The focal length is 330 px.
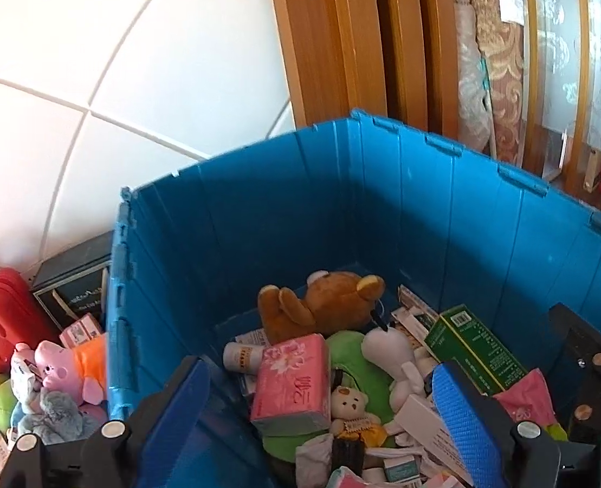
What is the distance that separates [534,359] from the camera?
11.93 inches

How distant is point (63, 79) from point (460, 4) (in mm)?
1010

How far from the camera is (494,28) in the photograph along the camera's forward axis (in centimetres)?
71.8

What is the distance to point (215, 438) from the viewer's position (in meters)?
0.234

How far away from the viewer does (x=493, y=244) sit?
0.334m

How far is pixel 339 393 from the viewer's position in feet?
1.234

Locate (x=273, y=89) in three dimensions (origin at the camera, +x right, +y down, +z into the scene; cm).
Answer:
(-6.6, -36.2, 71.8)

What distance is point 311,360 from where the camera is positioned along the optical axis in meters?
0.373

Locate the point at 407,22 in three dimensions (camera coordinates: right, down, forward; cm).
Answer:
(24.0, -52.8, 62.8)

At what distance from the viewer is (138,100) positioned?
58.5 centimetres

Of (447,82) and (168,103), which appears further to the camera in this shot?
(447,82)

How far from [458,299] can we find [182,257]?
416 millimetres

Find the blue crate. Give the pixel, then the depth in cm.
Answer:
[428,209], 42.5 cm

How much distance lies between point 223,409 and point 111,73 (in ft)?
2.092

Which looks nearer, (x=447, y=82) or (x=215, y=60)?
(x=215, y=60)

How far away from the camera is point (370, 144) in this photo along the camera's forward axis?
49.8 cm

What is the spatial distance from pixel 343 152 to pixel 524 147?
94.6cm

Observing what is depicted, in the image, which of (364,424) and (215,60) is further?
(215,60)
